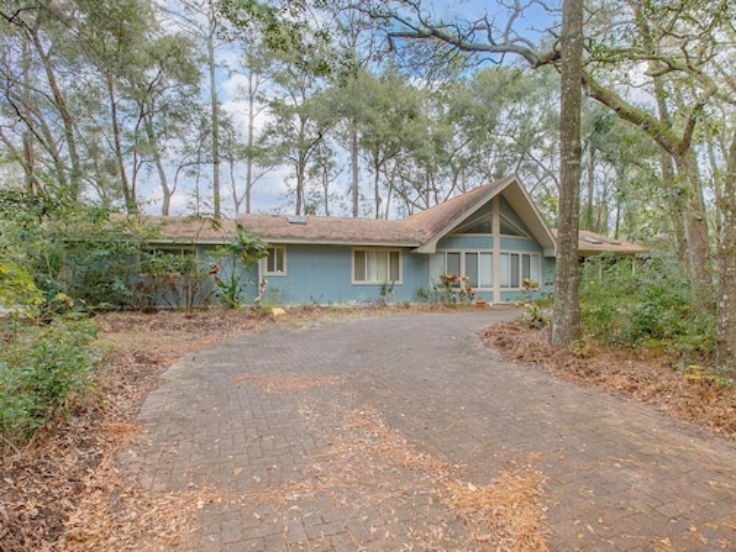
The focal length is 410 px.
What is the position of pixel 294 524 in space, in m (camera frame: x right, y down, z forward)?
(-0.42, 1.46, 2.37)

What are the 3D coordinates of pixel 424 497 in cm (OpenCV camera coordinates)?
(38, 146, 262)

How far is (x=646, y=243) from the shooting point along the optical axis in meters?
13.7

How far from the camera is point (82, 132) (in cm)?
1682

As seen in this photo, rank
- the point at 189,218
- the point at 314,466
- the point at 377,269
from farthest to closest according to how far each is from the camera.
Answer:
the point at 377,269 → the point at 189,218 → the point at 314,466

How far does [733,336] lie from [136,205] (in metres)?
13.2

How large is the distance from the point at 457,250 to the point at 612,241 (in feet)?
28.2

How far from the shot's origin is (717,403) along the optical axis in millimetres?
3879

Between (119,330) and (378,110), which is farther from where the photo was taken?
(378,110)

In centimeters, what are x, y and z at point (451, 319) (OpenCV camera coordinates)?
(239, 122, 1123)

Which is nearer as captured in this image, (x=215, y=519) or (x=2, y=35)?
(x=215, y=519)

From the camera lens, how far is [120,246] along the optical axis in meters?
11.1

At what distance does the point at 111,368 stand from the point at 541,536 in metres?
5.57

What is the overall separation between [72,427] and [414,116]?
21531 mm

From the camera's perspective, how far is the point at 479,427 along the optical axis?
12.2 ft

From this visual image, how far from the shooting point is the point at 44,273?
10.3m

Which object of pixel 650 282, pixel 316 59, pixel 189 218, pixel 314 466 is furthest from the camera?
pixel 189 218

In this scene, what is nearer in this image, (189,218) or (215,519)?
(215,519)

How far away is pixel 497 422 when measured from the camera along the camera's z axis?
12.5ft

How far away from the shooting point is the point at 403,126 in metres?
21.9

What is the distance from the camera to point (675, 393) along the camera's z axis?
4.29 meters

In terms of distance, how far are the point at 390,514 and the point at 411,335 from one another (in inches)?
247

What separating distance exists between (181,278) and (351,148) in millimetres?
13569
